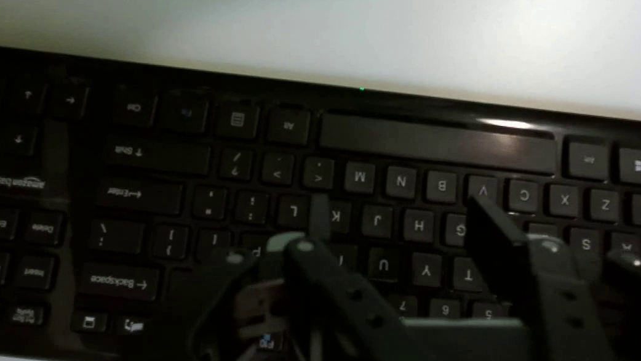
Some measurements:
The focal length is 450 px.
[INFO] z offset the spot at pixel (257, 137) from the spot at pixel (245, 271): 4 inches
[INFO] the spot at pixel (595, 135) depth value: 9 inches
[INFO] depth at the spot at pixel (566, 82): 9 inches
